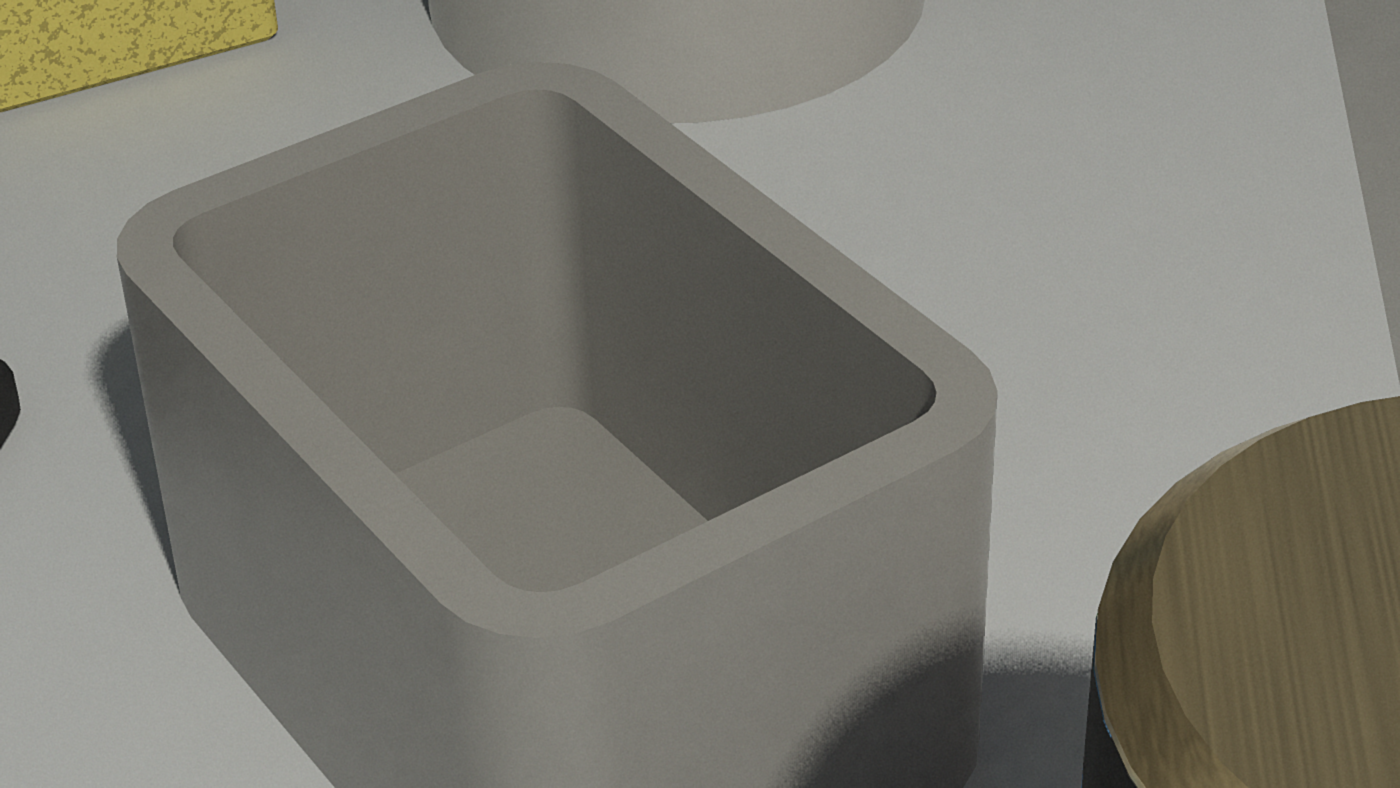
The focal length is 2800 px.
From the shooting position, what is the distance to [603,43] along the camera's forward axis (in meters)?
0.483

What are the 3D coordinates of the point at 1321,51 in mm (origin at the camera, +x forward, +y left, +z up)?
(505, -112, 62)

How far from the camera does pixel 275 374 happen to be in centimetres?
34.0

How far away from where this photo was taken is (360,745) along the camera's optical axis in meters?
0.352

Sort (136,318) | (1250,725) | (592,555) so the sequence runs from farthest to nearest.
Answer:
(592,555) > (136,318) > (1250,725)

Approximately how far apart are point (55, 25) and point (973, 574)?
228 millimetres

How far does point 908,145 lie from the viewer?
484mm

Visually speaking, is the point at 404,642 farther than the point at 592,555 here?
No

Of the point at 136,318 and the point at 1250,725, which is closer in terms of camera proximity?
the point at 1250,725

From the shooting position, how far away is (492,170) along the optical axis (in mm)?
394

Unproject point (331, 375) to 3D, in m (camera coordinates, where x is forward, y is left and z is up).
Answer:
(0.396, 0.052, 0.003)

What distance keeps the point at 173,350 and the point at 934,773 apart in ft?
0.363

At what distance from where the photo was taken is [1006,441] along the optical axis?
42.1 cm

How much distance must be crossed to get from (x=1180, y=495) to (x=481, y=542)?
0.189 metres

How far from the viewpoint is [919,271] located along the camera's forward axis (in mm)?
455

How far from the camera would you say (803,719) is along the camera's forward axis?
33.5 centimetres

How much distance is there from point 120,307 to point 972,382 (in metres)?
0.173

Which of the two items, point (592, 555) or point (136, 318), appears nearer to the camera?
point (136, 318)

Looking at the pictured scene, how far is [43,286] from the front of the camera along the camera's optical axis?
45.8 cm

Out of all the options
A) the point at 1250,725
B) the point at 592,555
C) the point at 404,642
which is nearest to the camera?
the point at 1250,725

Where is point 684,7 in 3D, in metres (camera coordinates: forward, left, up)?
(0.477, 0.003, 0.066)

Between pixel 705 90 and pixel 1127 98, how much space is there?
75 millimetres

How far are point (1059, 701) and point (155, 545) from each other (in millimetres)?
132
